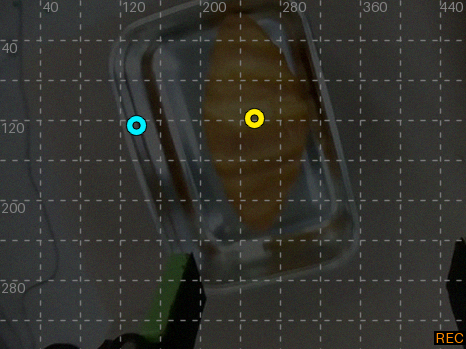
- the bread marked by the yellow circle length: 5.1 inches
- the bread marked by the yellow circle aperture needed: 2.7 inches
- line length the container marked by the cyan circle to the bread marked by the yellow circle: 3.1 inches
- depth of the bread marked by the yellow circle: 10.6 inches
